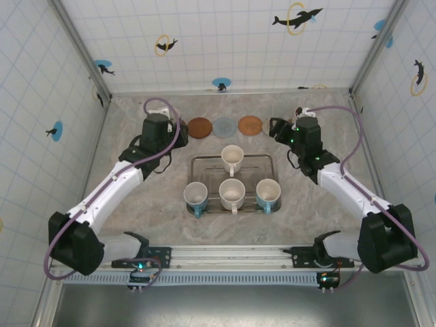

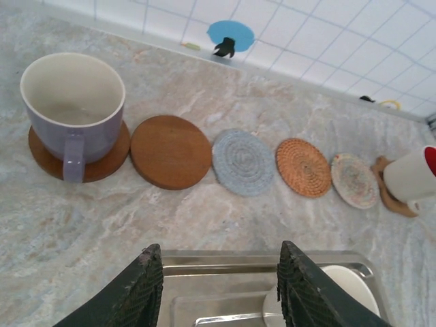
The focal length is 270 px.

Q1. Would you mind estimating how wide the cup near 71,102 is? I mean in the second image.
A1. Probably around 9.4cm.

